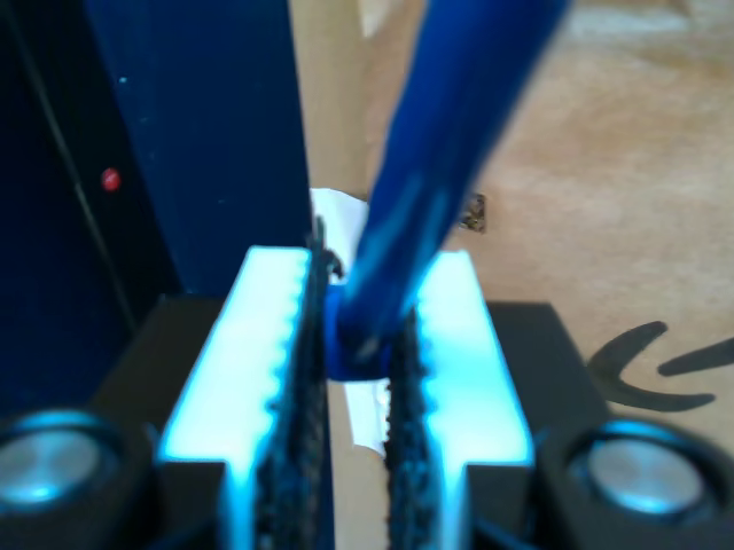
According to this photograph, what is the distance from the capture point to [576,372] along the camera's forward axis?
79mm

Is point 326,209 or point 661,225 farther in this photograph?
point 326,209

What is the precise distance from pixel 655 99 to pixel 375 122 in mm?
96

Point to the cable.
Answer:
(446, 160)

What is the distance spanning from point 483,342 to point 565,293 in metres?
0.201

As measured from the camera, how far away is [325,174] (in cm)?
28.8

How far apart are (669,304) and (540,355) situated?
203 mm

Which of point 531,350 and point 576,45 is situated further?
point 576,45

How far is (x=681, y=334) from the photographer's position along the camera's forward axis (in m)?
0.271

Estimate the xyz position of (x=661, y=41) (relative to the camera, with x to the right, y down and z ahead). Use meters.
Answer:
(0.085, -0.069, 0.210)

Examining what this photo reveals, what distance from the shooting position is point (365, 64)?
9.87 inches

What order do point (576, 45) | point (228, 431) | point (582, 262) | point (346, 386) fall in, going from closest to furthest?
point (228, 431) < point (576, 45) < point (582, 262) < point (346, 386)

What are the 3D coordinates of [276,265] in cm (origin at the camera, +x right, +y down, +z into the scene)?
(-1.4, -0.1, 10.0)

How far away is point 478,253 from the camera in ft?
0.905

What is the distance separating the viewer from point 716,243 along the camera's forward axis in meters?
0.245

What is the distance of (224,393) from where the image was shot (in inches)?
2.87

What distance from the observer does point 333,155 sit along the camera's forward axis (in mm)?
281
